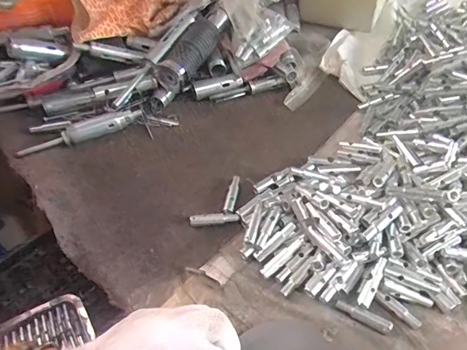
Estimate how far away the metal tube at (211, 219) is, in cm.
42.3
